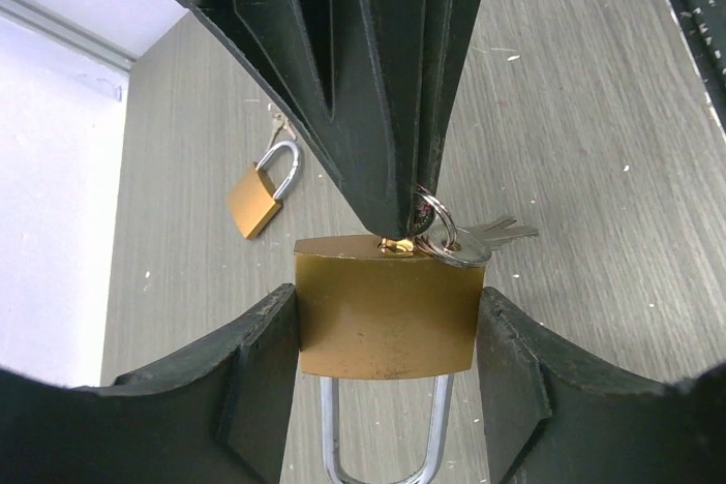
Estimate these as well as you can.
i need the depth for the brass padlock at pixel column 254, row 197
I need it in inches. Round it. 17 in
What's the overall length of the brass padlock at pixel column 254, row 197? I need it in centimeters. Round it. 10 cm
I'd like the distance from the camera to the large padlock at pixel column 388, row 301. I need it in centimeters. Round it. 13 cm
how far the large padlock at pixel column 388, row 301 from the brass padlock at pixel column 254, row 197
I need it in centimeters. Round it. 35 cm
